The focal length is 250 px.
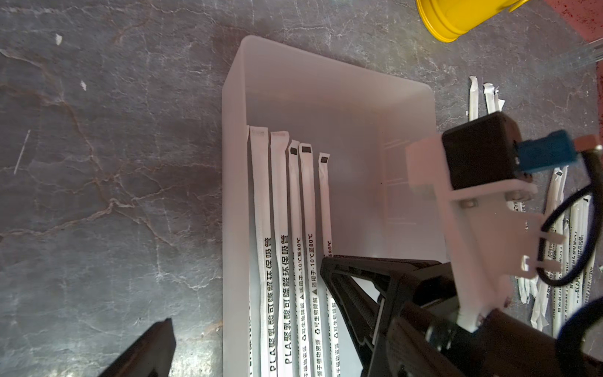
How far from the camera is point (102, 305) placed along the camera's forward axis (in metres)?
0.143

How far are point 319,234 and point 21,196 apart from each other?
0.662ft

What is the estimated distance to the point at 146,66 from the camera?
6.64 inches

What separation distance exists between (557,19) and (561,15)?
0.027 m

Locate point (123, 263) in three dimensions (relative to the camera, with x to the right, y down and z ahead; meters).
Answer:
(-0.116, 0.046, 0.151)

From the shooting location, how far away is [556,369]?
11.1 centimetres

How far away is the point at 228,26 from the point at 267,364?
254 millimetres

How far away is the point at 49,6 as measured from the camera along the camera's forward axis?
5.67 inches

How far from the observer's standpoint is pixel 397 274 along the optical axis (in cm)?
15.3

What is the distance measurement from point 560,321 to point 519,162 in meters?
0.460

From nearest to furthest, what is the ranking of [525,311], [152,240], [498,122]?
[498,122] → [152,240] → [525,311]

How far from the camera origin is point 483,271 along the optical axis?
0.424ft

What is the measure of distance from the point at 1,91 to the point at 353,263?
245 millimetres

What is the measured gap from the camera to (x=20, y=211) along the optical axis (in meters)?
0.128

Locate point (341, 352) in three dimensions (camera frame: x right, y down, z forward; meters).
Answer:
(0.034, 0.134, 0.219)

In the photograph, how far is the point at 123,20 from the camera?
0.538 feet

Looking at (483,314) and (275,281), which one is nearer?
(483,314)

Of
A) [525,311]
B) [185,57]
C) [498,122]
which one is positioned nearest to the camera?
[498,122]

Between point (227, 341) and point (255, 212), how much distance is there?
0.287ft

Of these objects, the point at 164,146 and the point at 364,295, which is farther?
the point at 364,295

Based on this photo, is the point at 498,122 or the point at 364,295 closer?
the point at 498,122

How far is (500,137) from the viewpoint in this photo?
0.406ft

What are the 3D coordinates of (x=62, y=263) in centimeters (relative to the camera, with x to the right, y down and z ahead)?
(-14.4, 4.2, 13.6)
